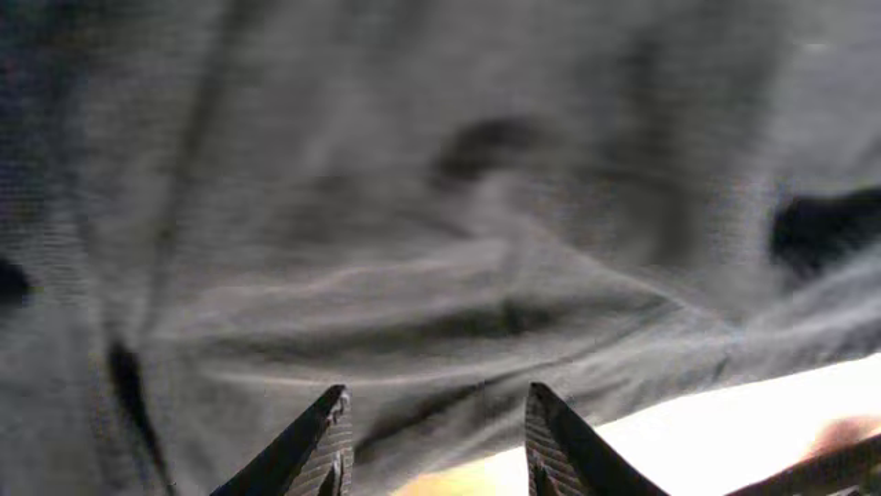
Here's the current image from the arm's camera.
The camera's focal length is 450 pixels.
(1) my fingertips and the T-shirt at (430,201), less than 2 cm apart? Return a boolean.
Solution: false
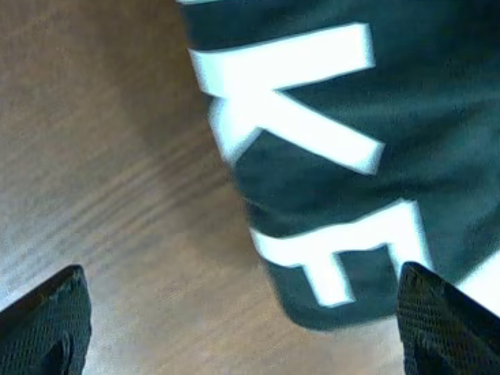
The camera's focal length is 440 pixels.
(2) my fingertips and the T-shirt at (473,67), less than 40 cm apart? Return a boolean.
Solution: true
